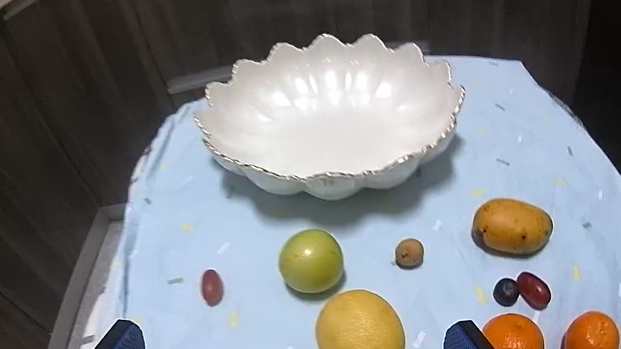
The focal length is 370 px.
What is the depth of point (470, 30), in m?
0.641
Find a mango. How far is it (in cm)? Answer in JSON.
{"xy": [512, 226], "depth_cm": 25.3}
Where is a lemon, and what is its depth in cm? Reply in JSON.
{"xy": [361, 334], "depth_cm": 20.3}
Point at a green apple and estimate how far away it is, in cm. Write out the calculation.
Pixel: (311, 261)
Opposite edges: (307, 229), (314, 295)
Span in pixels = √((314 - 307)² + (295 - 229)²) = 66 px
Real span ≈ 4.9 cm
Distance = focal length × real span / span in pixels = 370 × 4.9 / 66 = 27.5 cm
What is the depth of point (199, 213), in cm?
36.2
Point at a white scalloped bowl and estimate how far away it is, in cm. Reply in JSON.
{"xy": [331, 118], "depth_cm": 43.7}
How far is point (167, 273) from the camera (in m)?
0.317
